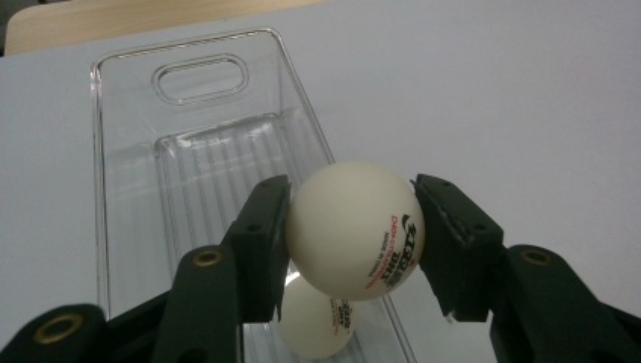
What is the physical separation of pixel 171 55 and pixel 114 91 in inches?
1.45

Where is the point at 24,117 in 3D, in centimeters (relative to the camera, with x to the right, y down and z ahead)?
(-21.8, -4.8, 24.0)

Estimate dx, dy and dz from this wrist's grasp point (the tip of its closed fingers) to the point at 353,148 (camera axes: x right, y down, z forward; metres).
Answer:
(0.014, -0.032, 0.128)

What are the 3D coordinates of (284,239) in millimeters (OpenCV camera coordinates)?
(-10, 16, 89)

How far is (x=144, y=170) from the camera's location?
0.734 ft

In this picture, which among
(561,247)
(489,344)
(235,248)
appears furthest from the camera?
(561,247)

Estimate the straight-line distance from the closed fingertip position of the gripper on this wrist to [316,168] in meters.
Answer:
0.121

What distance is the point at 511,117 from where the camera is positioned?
262mm

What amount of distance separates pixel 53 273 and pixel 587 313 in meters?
0.249

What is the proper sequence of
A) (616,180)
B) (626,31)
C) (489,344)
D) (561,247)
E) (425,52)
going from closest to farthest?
(489,344) → (561,247) → (616,180) → (425,52) → (626,31)

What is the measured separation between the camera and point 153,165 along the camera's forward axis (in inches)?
8.88

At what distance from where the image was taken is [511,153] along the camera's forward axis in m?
0.246

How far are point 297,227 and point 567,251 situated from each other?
211mm

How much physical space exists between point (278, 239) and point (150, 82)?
0.162 meters

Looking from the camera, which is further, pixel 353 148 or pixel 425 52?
pixel 425 52

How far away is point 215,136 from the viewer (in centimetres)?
23.9

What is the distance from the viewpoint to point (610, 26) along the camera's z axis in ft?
1.052

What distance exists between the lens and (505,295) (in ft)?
0.214

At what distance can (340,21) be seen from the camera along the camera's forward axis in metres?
0.302

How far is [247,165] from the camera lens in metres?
0.230

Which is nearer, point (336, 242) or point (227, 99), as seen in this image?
point (336, 242)

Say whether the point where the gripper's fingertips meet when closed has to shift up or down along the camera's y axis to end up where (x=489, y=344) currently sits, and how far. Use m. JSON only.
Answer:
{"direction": "down", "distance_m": 0.084}

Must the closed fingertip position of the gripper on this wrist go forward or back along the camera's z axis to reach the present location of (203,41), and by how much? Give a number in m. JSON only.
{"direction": "forward", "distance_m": 0.069}

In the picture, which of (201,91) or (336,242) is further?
(201,91)

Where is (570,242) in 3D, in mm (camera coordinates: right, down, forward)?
(165, 40, 215)

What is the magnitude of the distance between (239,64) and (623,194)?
0.927 ft

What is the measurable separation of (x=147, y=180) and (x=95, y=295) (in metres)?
0.075
